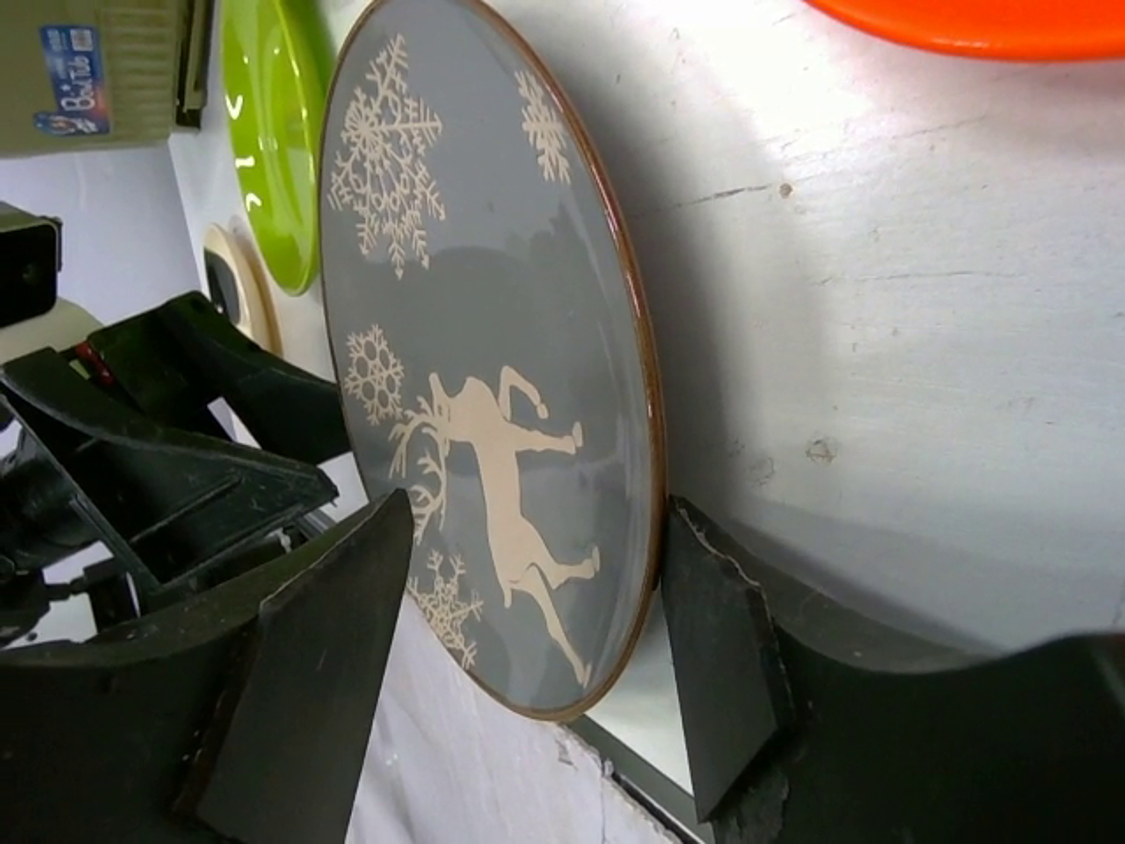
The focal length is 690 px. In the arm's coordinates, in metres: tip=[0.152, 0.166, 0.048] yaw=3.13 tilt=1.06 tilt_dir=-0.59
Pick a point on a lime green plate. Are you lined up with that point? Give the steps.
Lime green plate: pixel (271, 71)
Where the gripper would land, going straight down: (627, 480)
Error right in the image ≈ -0.276 m
Error up in the image ≈ 0.107 m
Image right, in the arm's axes = (cos(yaw), sin(yaw)) = (cos(3.13), sin(3.13)) = (-1.000, 0.012)
Image up, in the arm's axes = (-sin(yaw), cos(yaw)) = (-0.012, -1.000)
Move = error right × image right + error up × image up = -0.276 × (-1.000, 0.012) + 0.107 × (-0.012, -1.000) = (0.275, -0.110) m
Goal = tip + move = (0.152, 0.166) + (0.275, -0.110) = (0.427, 0.056) m
Length of the move = √(0.275² + (-0.110)²) = 0.296 m
Lined up (within 0.02 m)? 0.296 ≥ 0.02, so no
